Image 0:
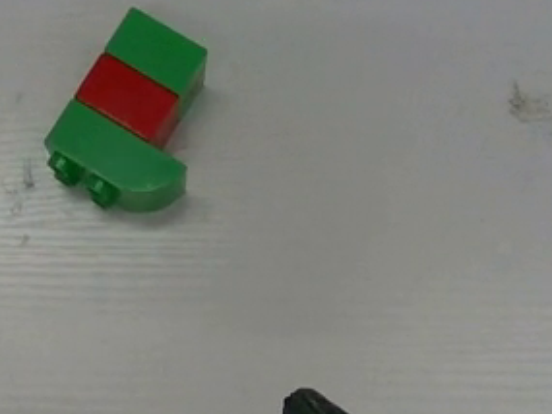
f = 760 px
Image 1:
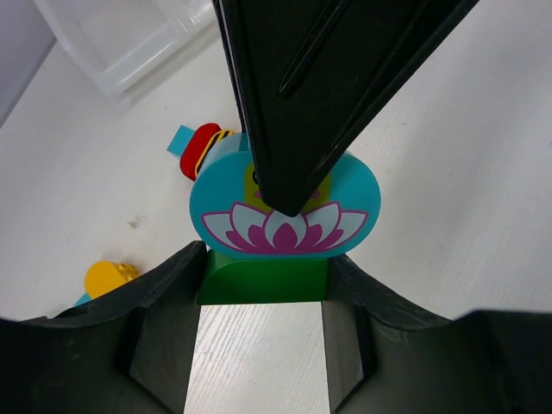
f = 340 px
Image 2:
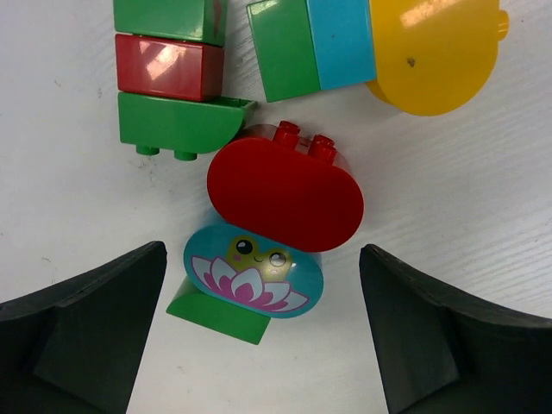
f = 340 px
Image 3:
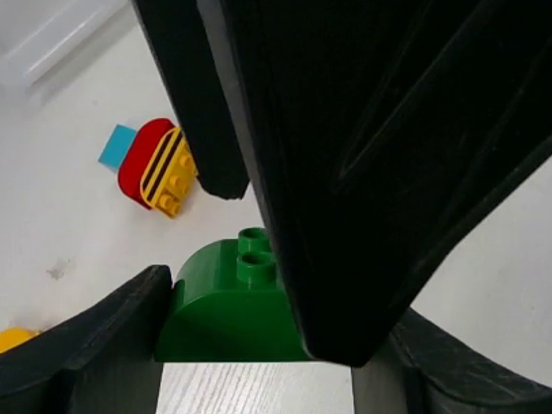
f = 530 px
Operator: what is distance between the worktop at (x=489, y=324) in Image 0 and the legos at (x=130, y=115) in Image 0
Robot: 152 millimetres
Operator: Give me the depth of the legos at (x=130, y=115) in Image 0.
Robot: 260 millimetres
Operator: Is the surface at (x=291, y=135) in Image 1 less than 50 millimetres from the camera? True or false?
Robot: False
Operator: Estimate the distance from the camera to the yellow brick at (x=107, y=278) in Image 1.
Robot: 329 millimetres
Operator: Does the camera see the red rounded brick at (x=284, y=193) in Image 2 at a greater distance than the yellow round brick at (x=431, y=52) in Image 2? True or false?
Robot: True
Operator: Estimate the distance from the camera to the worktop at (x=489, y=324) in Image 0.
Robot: 295 millimetres
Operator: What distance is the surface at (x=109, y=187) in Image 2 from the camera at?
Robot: 171 millimetres
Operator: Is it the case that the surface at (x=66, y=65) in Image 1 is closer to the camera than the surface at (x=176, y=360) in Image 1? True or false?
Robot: False
